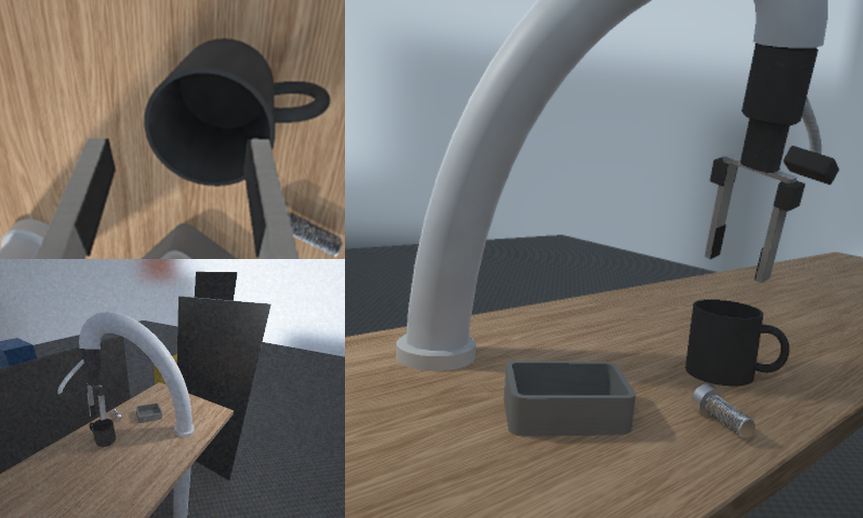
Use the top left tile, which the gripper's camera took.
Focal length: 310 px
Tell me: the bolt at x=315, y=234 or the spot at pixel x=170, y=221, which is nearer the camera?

the bolt at x=315, y=234

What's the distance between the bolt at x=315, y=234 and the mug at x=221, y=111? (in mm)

144 mm

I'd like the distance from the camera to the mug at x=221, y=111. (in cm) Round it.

27 cm

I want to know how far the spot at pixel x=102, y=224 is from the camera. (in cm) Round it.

39 cm

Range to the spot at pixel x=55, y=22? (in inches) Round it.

11 in

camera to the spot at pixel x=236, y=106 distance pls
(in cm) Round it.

26 cm

